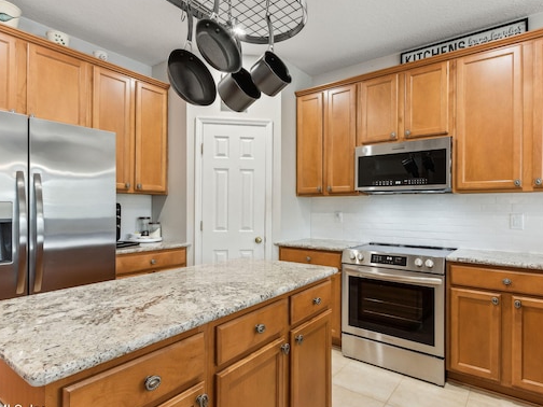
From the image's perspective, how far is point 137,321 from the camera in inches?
40.2

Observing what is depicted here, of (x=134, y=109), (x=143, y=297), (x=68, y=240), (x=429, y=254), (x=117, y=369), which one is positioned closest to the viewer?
(x=117, y=369)

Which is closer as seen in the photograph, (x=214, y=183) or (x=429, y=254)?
(x=429, y=254)

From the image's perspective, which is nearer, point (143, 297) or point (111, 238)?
point (143, 297)

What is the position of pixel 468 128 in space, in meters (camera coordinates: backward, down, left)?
(-2.62, -0.59, -1.56)

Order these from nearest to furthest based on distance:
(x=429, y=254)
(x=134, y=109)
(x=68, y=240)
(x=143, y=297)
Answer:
(x=143, y=297), (x=68, y=240), (x=429, y=254), (x=134, y=109)

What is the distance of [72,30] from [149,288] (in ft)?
8.70

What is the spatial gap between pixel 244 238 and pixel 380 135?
1.63m

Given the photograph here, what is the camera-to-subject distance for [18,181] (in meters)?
1.92

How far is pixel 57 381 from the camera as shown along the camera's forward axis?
767 mm

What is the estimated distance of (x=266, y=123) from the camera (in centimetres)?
333

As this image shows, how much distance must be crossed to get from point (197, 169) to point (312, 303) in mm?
1952

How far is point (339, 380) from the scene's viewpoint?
2539 mm

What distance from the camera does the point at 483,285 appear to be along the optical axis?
2.32 metres

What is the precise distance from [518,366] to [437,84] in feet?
7.06

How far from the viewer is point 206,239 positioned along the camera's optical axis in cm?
321

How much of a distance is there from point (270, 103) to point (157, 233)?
1.71 metres

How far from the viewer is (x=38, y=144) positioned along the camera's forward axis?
202 cm

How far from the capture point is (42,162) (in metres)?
2.04

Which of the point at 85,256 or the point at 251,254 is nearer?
the point at 85,256

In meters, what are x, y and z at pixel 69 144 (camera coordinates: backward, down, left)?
(-2.17, -0.38, 1.32)

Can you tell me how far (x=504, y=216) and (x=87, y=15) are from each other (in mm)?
3745

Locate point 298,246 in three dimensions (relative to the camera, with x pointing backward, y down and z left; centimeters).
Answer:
(-319, 41, -26)
